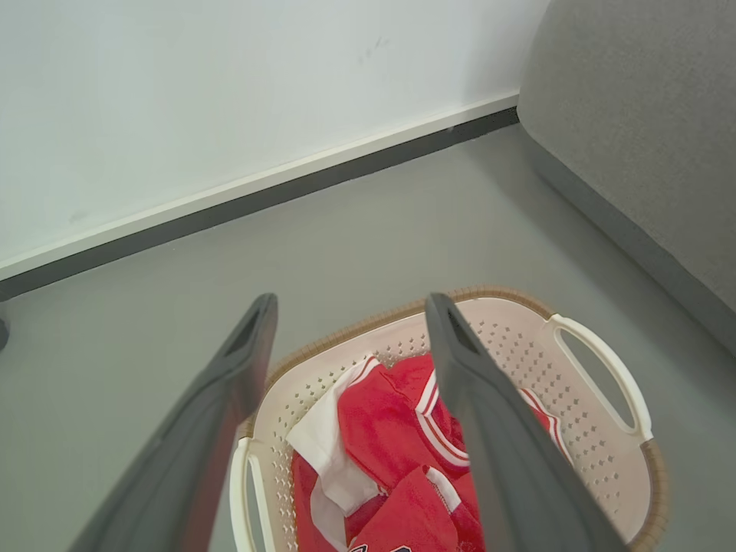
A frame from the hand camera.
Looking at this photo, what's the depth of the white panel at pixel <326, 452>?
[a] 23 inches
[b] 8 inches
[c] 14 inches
[c] 14 inches

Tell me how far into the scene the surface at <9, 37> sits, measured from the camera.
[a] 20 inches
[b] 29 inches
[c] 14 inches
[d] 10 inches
[c] 14 inches

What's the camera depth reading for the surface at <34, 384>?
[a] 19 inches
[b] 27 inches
[a] 19 inches

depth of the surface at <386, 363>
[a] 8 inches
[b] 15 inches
[b] 15 inches

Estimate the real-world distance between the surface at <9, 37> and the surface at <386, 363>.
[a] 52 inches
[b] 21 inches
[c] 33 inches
[b] 21 inches

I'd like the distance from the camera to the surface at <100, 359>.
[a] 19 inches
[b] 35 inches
[a] 19 inches

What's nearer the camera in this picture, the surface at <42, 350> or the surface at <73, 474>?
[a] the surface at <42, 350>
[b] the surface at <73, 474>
[b] the surface at <73, 474>

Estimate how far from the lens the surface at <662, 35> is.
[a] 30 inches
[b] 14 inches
[b] 14 inches

